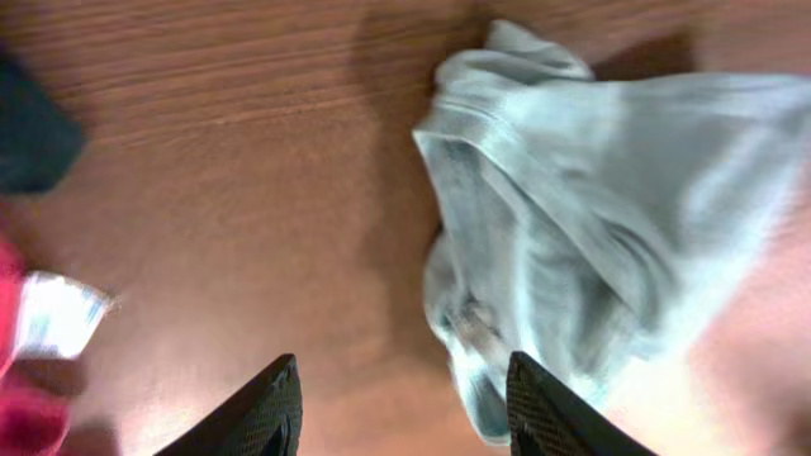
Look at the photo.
**Estimate the position of the small white label with respect to the gripper's fingertips: three numbers x, y, z in inches, camera axes x right, y down, z forward.**
(-6.5, 0.2, 4.1)

